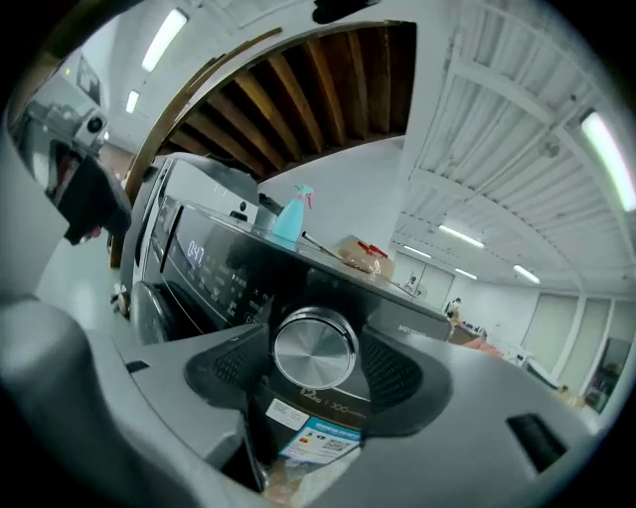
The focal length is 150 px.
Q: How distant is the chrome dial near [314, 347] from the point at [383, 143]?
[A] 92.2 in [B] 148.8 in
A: A
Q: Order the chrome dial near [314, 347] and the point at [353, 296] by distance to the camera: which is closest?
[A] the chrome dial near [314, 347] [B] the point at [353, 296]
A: A
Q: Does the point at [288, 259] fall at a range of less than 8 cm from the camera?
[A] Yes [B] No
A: B
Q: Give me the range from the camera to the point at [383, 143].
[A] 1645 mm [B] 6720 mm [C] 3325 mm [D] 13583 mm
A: A
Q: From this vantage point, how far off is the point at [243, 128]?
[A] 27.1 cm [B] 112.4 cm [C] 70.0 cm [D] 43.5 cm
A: B
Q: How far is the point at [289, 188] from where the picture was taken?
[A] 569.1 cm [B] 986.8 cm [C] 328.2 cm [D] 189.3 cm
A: D
